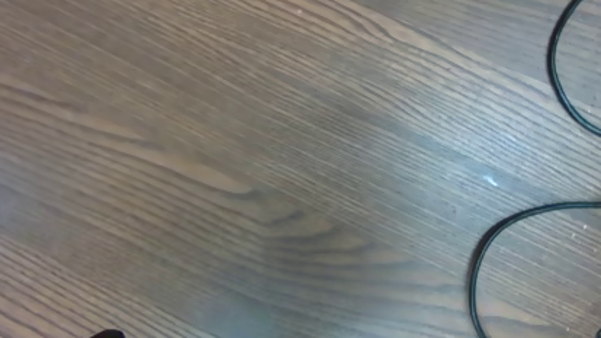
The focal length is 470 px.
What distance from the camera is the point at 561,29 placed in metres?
0.334

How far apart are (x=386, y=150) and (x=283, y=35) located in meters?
0.118

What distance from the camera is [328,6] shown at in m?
0.365

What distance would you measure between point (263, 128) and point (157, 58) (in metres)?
0.099

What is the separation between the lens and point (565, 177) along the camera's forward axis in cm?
33.4

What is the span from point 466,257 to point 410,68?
151 millimetres

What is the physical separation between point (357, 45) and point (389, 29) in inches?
1.06

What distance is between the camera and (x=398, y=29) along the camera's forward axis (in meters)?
0.356

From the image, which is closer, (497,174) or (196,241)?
(497,174)

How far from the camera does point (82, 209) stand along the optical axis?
0.398 meters

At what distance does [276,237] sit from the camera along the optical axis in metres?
0.371

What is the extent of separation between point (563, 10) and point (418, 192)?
174 mm

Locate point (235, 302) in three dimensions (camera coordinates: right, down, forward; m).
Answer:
(-0.050, 0.105, 0.377)

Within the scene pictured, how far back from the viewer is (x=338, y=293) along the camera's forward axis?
0.363 meters

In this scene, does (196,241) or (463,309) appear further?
(196,241)

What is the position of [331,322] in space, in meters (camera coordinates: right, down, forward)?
(0.025, 0.120, 0.364)

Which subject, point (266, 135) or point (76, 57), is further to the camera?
point (76, 57)

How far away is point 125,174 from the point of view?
39.2 cm

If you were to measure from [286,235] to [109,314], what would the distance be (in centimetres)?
15.8

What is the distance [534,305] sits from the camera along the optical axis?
13.27 inches

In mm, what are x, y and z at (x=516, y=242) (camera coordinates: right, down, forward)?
(164, 56, 340)
